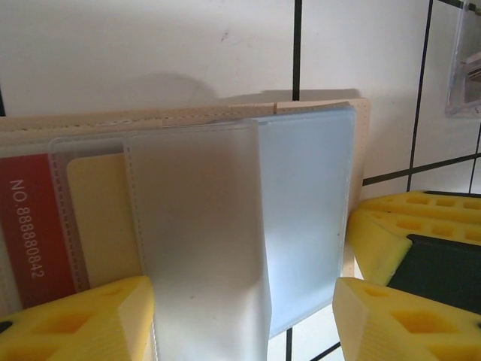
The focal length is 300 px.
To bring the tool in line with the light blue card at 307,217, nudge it right.
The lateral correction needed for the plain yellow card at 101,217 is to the left.
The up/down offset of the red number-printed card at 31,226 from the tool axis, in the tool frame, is 1 inch up.
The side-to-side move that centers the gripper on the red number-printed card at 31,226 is 2 inches left.
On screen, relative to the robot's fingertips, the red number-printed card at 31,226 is higher.
